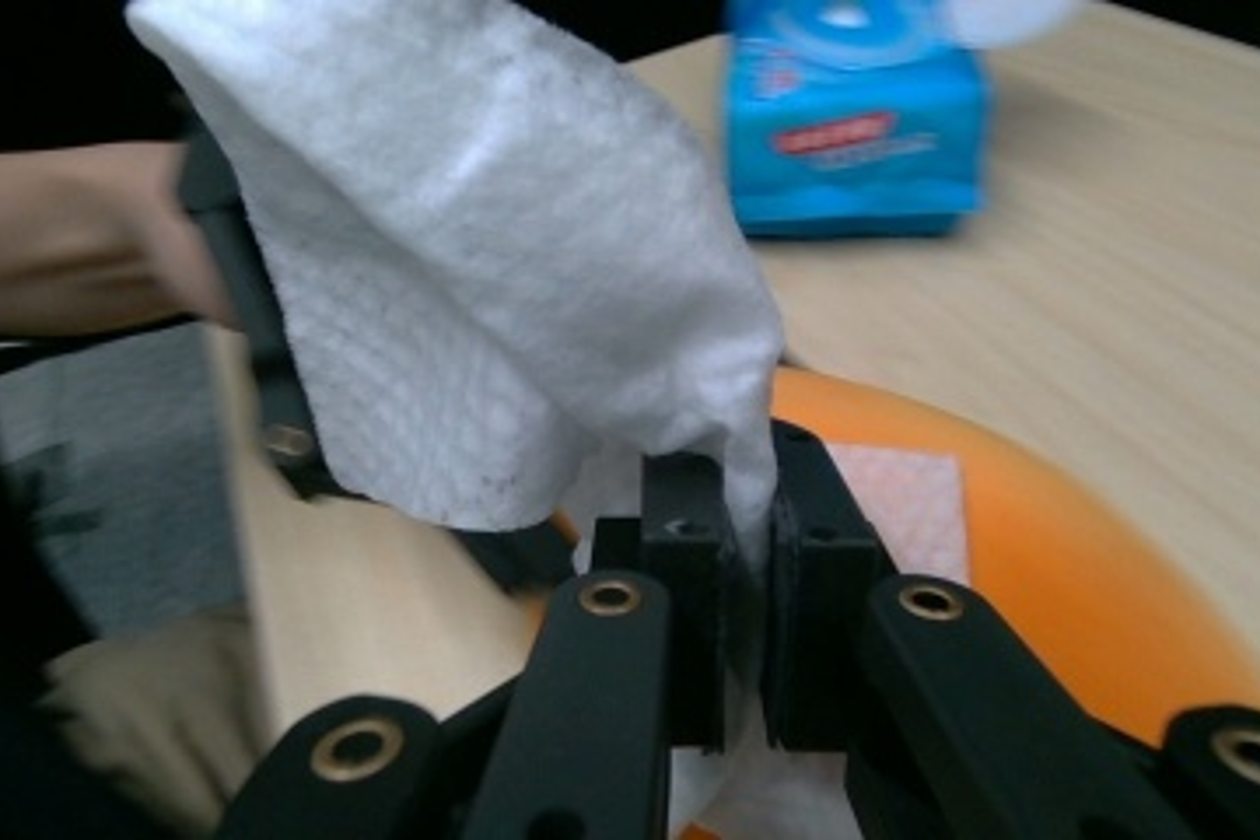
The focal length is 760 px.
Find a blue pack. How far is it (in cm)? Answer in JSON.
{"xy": [859, 96], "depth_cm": 31.9}
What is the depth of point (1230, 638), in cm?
21.1
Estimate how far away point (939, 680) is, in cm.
5.8
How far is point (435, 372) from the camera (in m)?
0.096
